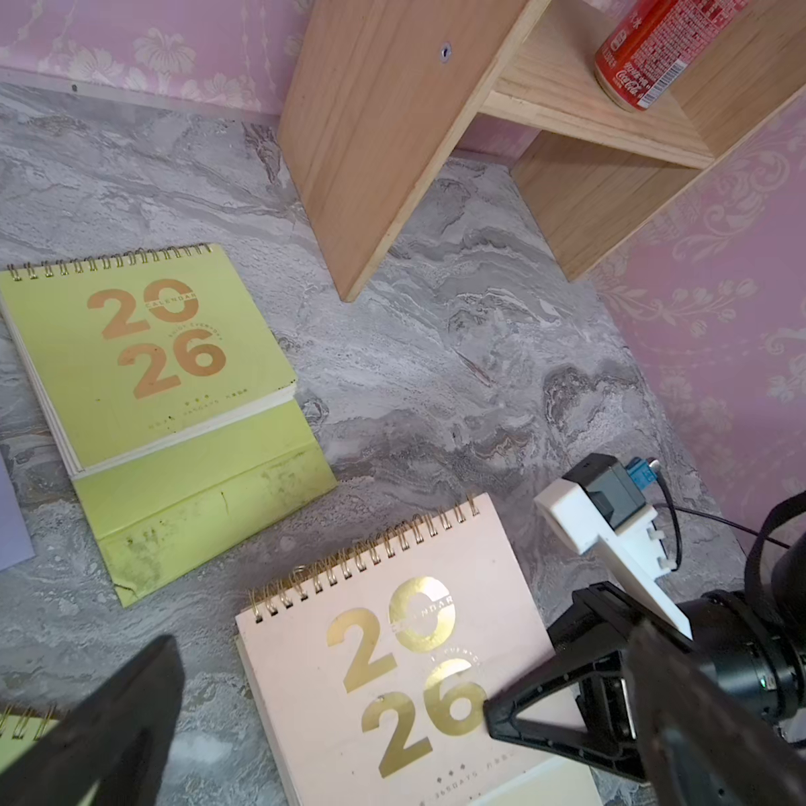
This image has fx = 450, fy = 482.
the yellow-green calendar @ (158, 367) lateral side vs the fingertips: left
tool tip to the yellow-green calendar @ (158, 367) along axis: 22.6 cm
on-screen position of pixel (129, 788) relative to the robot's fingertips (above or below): below
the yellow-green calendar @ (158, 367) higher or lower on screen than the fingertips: higher
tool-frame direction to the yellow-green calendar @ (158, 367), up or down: down
